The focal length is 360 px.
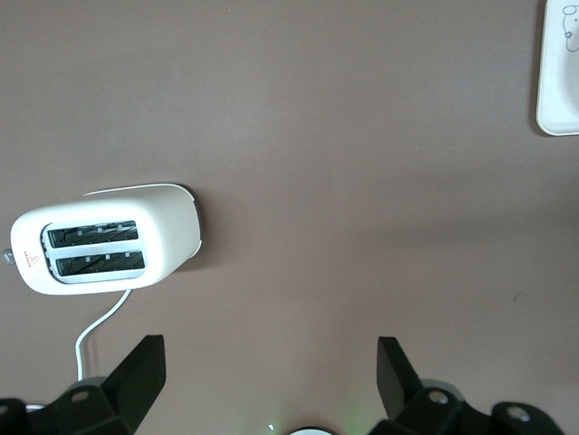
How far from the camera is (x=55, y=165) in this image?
63.8 cm

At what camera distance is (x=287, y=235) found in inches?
24.80

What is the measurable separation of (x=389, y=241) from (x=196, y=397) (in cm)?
48.5

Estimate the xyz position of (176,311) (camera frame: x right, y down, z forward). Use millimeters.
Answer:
(-212, 177, 677)

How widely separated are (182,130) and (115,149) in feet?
0.409

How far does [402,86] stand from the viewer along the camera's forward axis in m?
0.567

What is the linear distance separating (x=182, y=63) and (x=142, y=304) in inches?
17.14

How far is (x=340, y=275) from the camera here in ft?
2.089

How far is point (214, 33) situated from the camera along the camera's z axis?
57.4 centimetres

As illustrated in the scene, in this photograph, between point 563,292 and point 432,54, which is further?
point 563,292

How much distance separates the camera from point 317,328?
660mm

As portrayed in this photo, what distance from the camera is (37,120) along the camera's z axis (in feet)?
2.048

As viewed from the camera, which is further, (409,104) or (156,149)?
(156,149)

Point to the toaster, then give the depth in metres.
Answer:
(106, 240), 0.507 metres

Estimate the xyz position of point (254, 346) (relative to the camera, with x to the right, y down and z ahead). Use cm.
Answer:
(-6.6, 24.3, 67.8)

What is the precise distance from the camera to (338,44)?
0.563 meters

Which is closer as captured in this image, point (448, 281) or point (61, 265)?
point (61, 265)

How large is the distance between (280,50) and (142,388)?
549 millimetres
